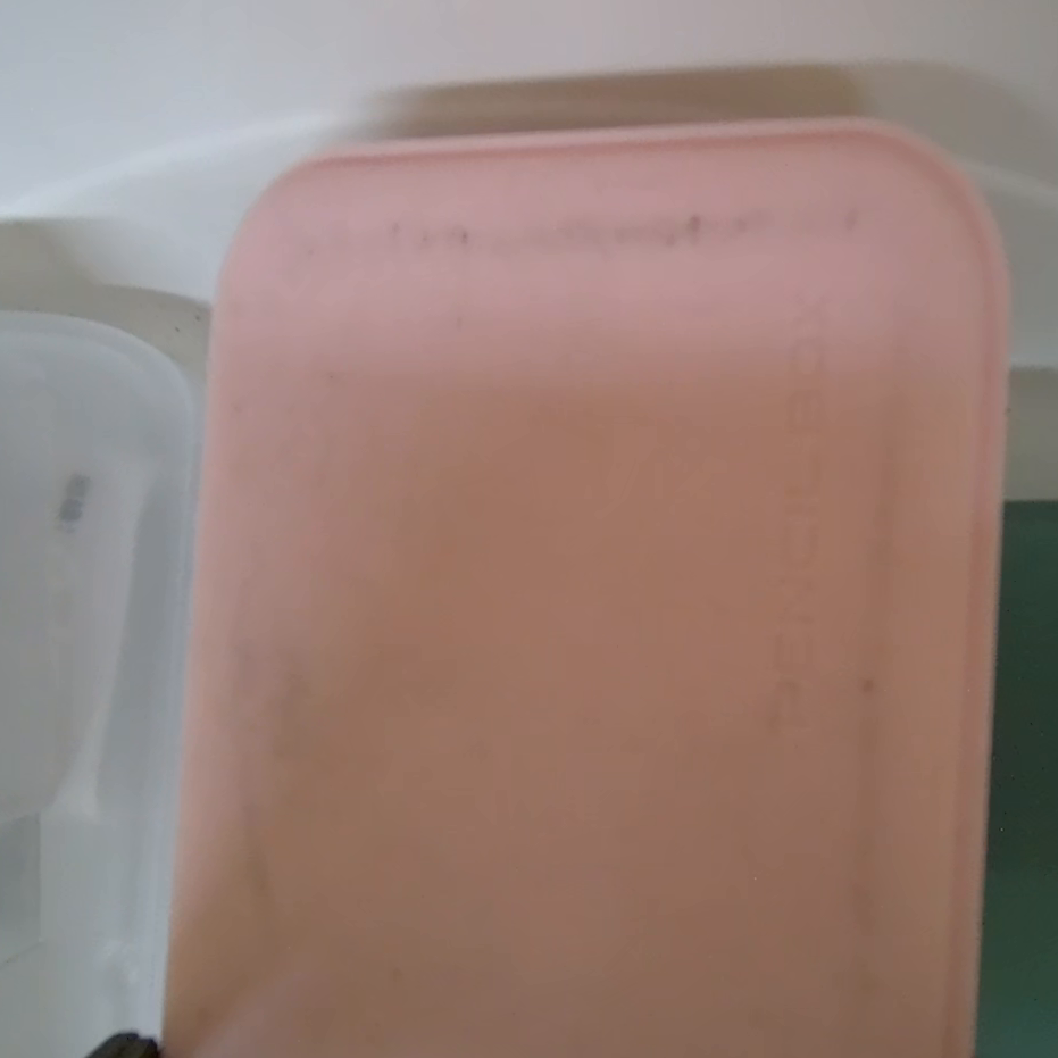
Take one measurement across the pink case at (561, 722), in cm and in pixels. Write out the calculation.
True span: about 8.8 cm
Opposite edges: (189, 703), (986, 744)
Span in pixels = sqrt((986 - 189)^2 + (744 - 703)^2) = 798 px
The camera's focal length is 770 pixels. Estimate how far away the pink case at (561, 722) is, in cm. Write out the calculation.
Distance from the camera = focal length * true span / span in pixels = 770 * 8.8 / 798 = 8.5 cm
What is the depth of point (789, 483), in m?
0.08
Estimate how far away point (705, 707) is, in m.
0.08
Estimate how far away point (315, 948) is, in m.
0.09
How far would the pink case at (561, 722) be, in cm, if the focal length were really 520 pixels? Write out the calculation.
Distance from the camera = focal length * true span / span in pixels = 520 * 8.8 / 798 = 5.7 cm
